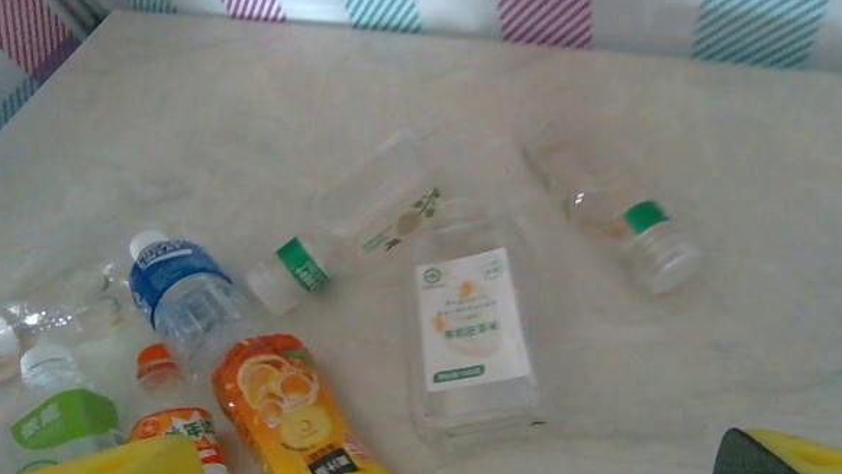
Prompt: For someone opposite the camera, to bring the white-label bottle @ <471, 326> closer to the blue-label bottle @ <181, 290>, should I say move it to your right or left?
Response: Right.

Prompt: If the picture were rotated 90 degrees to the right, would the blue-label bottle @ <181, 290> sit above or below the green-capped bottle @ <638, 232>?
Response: Above.

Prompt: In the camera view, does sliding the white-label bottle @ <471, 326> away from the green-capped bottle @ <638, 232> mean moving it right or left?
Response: Left.

